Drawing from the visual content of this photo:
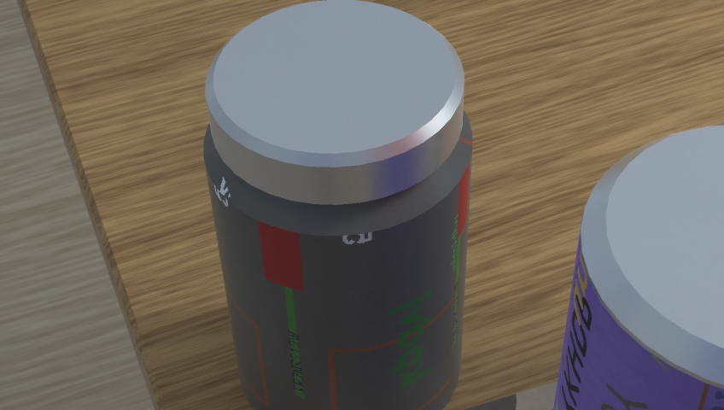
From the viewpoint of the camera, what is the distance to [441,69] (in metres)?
0.268

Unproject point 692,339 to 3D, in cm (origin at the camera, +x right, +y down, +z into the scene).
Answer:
(5.4, 2.2, 19.8)

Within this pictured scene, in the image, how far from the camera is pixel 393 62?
270mm

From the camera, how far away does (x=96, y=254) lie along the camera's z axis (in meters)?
1.575

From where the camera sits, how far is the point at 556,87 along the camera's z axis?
43.3 cm

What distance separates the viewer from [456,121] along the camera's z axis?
265mm

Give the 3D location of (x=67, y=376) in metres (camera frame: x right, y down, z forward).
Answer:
(-0.350, 0.203, 1.438)

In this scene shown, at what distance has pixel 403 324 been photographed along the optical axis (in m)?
0.288

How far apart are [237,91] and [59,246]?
54.17 inches

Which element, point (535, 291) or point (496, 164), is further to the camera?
point (496, 164)

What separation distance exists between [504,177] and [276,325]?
136mm

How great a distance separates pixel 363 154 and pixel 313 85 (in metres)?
0.024

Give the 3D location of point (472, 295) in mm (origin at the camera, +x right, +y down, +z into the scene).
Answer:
(33, 27, 365)

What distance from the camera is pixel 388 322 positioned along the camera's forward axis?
0.285 meters

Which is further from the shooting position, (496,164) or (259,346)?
(496,164)

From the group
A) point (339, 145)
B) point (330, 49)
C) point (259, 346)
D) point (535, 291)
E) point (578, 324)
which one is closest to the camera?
point (578, 324)

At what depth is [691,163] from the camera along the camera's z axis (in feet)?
0.744

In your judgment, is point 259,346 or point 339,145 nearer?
point 339,145

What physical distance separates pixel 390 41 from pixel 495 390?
11.5 centimetres

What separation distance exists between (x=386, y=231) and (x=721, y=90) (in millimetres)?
212

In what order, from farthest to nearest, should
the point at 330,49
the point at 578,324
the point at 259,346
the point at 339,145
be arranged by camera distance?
the point at 259,346
the point at 330,49
the point at 339,145
the point at 578,324

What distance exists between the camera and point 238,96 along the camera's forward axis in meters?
0.263
